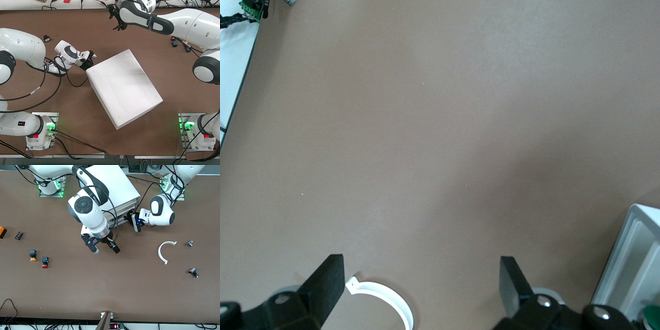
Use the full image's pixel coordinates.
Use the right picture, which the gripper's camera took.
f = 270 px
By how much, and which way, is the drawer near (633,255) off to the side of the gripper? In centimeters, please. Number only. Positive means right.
+25.5
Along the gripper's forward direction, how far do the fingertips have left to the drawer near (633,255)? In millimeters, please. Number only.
159
